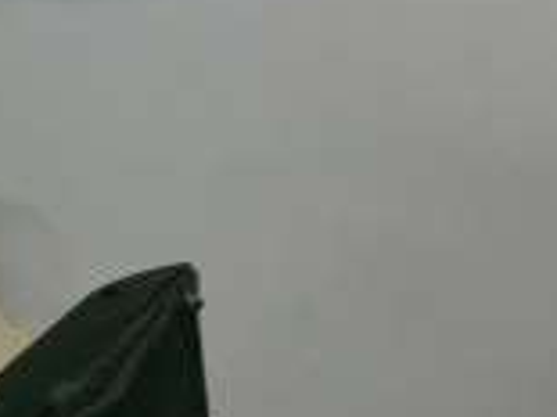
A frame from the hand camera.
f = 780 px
depth from camera for the spot at (339, 300)
Use cm. -> ~18.3 cm
The spot at (519, 80) — depth in cm? -> ~21.9 cm
Could you estimate how far the spot at (530, 257) is from the camera in cm? -> ~18.2 cm
the depth at the spot at (314, 303) in cm? -> ~18.3 cm
What's the distance from my viewpoint to the spot at (350, 195) in cm? -> ~20.2 cm
Check whether the distance from the camera to the spot at (411, 368) is below 8 cm. Answer yes or no. -> no
